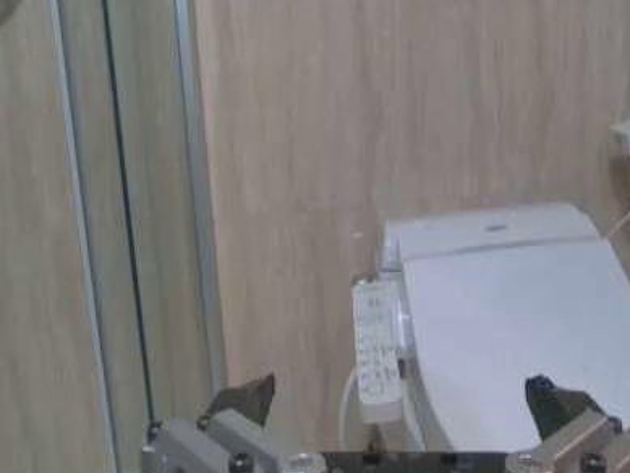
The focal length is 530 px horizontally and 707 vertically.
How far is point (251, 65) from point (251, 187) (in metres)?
0.20

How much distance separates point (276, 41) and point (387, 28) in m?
0.25

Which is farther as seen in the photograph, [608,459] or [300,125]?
[300,125]

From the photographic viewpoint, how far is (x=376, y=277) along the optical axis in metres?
1.07

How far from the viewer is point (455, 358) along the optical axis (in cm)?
76.7

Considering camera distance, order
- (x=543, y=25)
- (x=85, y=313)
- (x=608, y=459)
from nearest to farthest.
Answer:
(x=608, y=459)
(x=543, y=25)
(x=85, y=313)

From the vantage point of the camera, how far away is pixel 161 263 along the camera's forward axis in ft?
3.83

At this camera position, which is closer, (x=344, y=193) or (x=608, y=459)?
(x=608, y=459)

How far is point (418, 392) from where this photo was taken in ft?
2.56

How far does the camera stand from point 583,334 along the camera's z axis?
762mm

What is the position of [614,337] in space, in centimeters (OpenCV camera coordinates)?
(45.8, 11.7, 75.1)

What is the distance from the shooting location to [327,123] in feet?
3.92

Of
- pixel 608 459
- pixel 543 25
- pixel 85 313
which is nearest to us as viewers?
pixel 608 459

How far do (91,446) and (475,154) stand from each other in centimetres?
103.4

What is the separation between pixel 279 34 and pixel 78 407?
0.79 meters

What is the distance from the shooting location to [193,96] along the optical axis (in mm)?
1183

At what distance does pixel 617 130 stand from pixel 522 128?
0.679 feet

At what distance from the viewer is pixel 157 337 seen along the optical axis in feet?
3.82

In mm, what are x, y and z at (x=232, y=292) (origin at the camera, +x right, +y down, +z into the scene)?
(-188, 99, 1274)

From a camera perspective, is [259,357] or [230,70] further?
[259,357]

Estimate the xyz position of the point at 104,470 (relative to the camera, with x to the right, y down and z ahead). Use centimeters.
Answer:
(-48.7, 41.2, 130.9)

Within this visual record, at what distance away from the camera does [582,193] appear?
120.1cm

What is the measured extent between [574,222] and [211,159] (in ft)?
2.57
